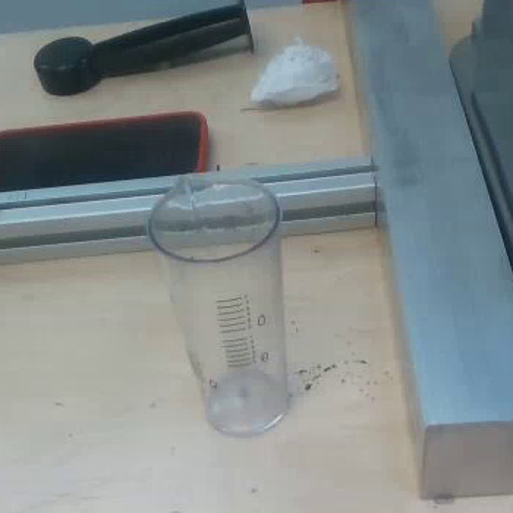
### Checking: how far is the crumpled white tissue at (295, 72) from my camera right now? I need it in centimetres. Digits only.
58.0

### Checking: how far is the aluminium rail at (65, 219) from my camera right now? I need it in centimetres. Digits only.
49.2

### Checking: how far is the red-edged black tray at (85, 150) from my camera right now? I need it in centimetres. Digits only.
55.4

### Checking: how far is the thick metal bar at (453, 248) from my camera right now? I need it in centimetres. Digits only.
40.8

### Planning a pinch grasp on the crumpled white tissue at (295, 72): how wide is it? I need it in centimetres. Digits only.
5.2

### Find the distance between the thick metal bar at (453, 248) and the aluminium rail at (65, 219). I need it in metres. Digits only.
0.214

